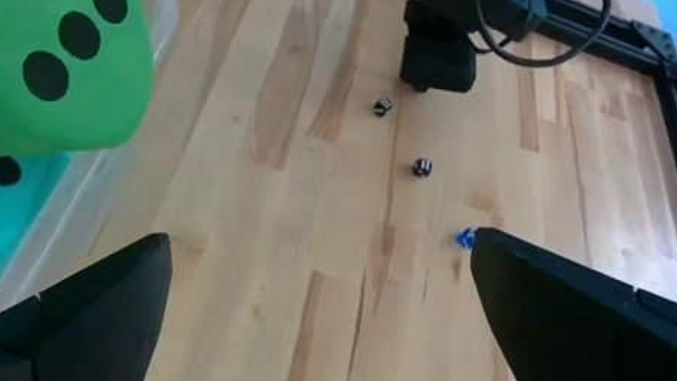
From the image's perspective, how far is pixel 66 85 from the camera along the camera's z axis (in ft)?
0.50

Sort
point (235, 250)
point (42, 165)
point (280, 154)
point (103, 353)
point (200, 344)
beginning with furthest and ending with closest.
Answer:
1. point (280, 154)
2. point (235, 250)
3. point (200, 344)
4. point (42, 165)
5. point (103, 353)

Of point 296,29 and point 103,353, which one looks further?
point 296,29

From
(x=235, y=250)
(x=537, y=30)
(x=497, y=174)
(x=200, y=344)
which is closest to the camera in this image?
(x=200, y=344)

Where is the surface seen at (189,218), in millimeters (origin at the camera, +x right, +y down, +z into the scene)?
(-120, 22, 381)

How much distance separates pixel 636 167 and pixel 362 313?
398mm

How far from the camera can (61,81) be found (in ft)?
0.50

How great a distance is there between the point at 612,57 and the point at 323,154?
1.509 feet

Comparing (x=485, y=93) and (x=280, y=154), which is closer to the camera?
(x=280, y=154)

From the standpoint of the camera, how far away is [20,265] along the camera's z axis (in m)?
0.20

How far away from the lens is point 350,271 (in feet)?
1.34

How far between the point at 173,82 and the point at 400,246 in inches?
10.06

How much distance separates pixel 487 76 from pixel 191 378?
459 millimetres

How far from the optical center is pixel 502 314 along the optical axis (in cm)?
9.9

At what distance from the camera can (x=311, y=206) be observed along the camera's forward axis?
1.394ft

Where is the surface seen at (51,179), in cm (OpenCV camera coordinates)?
(-13.6, -0.5, 21.6)

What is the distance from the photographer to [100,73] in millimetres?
165

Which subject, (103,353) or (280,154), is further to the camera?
(280,154)

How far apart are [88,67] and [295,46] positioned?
0.37 metres

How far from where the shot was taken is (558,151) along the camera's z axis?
563mm

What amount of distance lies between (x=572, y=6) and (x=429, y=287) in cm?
48.1

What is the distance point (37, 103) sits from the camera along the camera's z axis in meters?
0.15

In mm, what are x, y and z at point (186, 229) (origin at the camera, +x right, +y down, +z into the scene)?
(-121, 31, 376)
